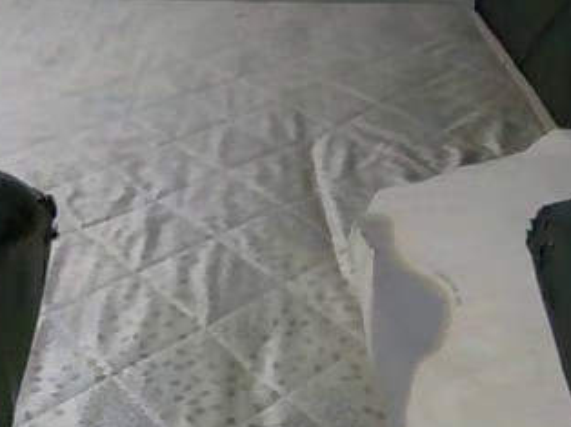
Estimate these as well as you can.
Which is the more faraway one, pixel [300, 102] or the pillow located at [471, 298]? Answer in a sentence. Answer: Pixel [300, 102] is further.
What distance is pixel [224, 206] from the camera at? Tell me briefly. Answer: Estimated at 791 mm.
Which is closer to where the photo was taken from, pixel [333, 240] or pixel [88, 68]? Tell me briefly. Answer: Looks like pixel [333, 240].
